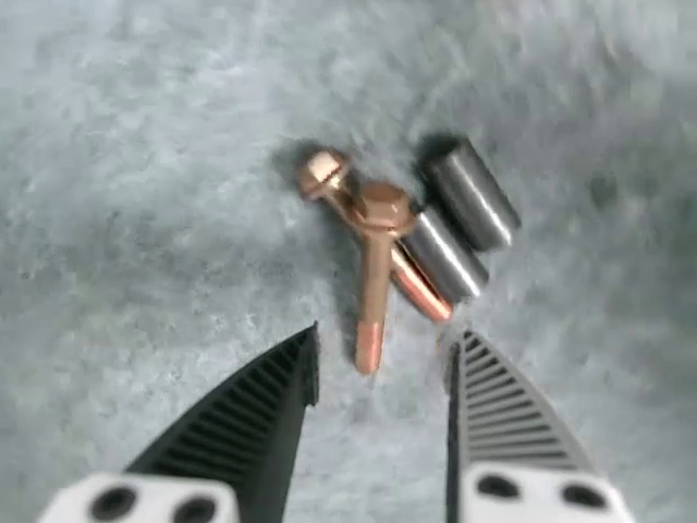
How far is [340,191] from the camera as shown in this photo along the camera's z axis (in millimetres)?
153

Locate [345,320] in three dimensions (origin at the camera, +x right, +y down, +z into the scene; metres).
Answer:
(-0.002, 0.022, 0.183)

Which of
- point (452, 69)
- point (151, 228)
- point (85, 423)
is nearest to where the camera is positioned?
point (452, 69)

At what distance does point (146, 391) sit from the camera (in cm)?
20.4

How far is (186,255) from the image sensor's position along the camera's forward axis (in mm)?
179

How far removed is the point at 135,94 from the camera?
0.523 feet

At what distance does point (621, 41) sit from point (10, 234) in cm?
21.4

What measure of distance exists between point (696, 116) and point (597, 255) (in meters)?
0.050

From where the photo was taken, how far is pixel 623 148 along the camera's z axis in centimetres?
15.2

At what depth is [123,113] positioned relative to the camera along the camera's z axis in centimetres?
16.2

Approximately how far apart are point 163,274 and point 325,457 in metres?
0.102

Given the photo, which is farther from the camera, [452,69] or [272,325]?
[272,325]

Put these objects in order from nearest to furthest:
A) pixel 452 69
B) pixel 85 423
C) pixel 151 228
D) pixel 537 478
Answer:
pixel 537 478 → pixel 452 69 → pixel 151 228 → pixel 85 423

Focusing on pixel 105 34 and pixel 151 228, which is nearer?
pixel 105 34

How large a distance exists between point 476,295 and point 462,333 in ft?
0.212

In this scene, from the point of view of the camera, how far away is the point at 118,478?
77 millimetres

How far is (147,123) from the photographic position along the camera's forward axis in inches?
6.40

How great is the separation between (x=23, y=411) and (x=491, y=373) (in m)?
0.209

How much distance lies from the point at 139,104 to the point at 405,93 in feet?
0.282

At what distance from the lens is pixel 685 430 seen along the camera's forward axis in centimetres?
18.9

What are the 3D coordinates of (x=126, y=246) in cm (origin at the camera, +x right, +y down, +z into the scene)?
(-8.1, -0.5, 17.9)

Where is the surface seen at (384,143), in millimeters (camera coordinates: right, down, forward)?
(11, -38, 158)

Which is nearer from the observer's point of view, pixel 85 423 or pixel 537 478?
pixel 537 478
